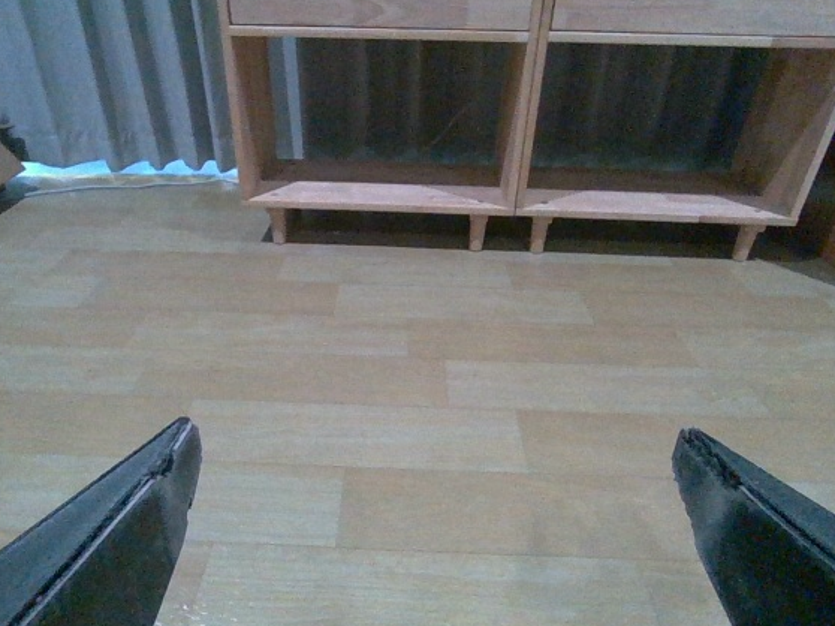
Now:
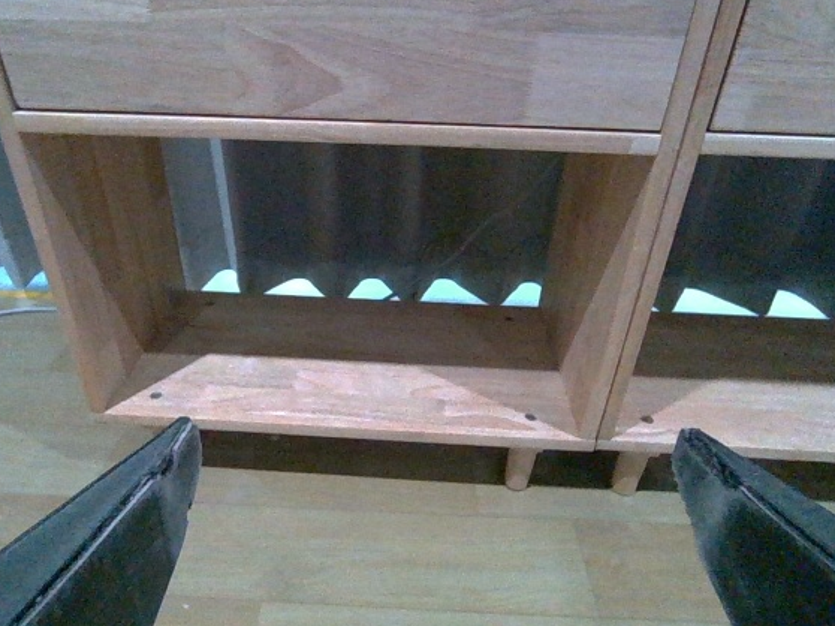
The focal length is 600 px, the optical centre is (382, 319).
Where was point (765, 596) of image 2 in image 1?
on the gripper
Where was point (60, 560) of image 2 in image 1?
on the gripper
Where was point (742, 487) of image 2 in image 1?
on the gripper
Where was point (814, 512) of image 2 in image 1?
on the gripper
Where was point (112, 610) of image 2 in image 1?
on the gripper
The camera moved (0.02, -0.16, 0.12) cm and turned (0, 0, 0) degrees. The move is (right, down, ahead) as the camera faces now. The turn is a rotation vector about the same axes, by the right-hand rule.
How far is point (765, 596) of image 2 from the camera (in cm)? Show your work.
Same point in image 1: it moves with the camera, so can't triangulate
Depth ≈ 8.1 cm
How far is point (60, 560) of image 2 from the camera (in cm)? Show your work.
Same point in image 1: it moves with the camera, so can't triangulate
Depth ≈ 6.7 cm
